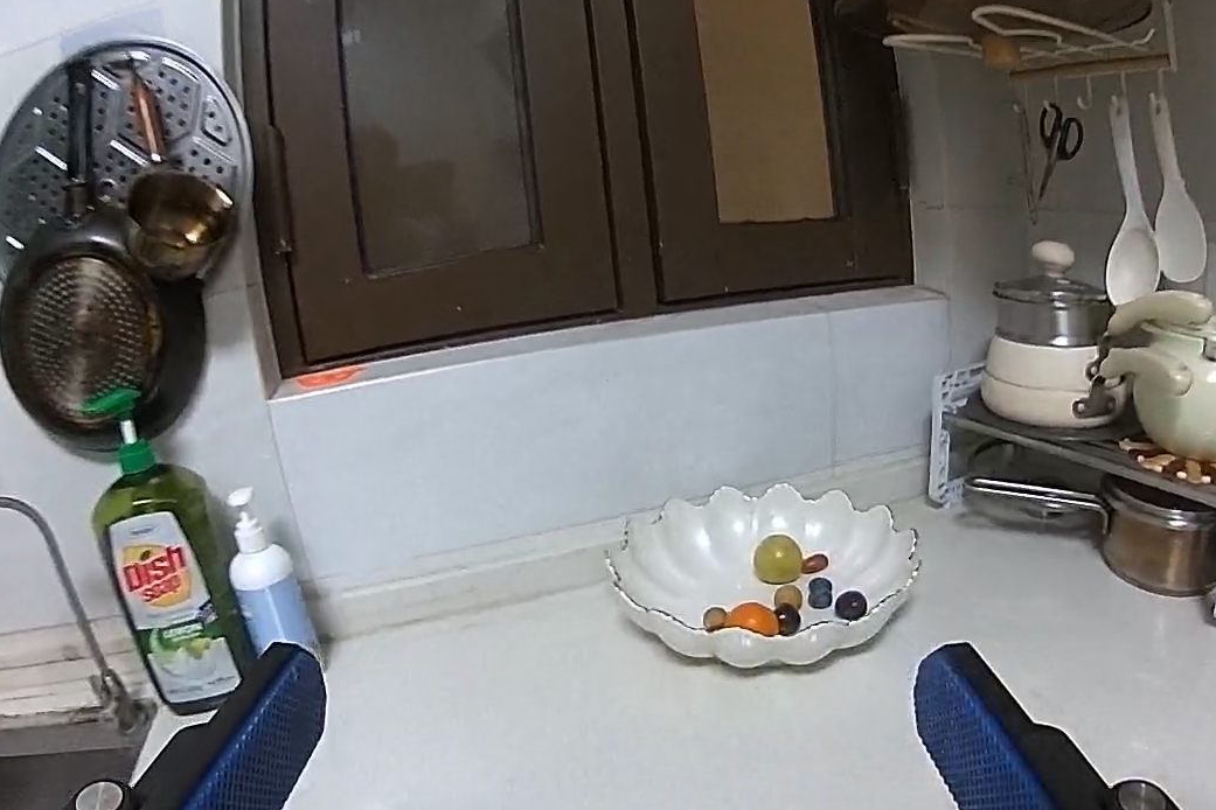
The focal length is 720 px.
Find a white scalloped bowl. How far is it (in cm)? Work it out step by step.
Position in the image: (682, 559)
Endpoints: (613, 583), (917, 569)
Size in the image = √((917 − 613)² + (583 − 569)²) = 304 px
Physical size ≈ 27.6 cm
Distance = focal length × physical size ÷ size in the image = 720 × 27.6 ÷ 304 = 65.4 cm
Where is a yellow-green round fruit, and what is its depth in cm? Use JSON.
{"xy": [779, 559], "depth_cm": 68.1}
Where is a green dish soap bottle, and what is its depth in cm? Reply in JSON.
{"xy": [162, 544], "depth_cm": 50.9}
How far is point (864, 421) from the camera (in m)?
0.83
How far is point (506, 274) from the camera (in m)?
0.72
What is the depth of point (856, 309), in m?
0.78
